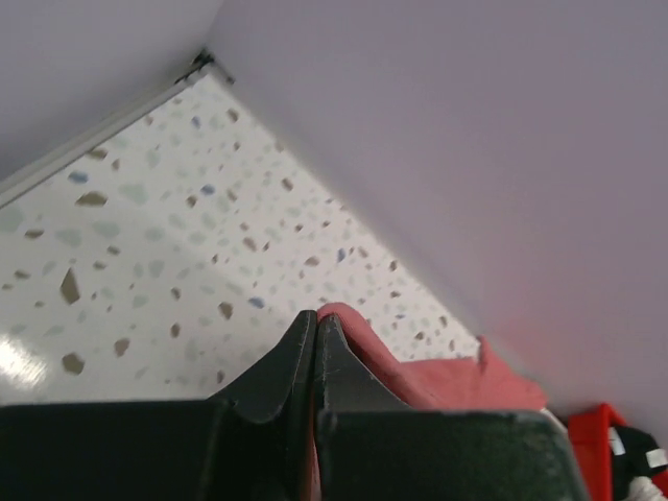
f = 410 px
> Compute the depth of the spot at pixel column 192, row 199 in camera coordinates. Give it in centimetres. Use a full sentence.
From the lens, the spot at pixel column 192, row 199 is about 46.3 centimetres away.
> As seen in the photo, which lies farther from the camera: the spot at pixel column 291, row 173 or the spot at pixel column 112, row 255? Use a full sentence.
Of the spot at pixel column 291, row 173 and the spot at pixel column 112, row 255, the one farther from the camera is the spot at pixel column 291, row 173.
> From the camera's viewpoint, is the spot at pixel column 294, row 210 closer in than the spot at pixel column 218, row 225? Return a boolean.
False
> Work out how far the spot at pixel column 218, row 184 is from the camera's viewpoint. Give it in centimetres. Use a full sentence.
The spot at pixel column 218, row 184 has a depth from the camera of 49.2 centimetres.
